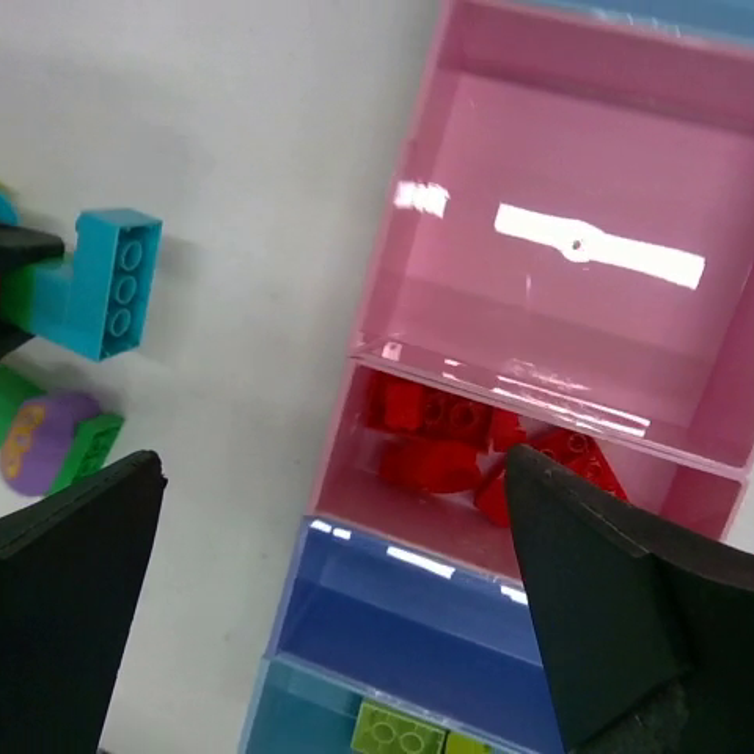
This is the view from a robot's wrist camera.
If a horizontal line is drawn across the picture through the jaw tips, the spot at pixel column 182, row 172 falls above it.
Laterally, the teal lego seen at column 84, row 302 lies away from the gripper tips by 11 cm left.
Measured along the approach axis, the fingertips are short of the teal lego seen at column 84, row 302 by 12 cm.
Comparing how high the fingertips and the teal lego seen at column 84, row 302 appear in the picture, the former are lower.
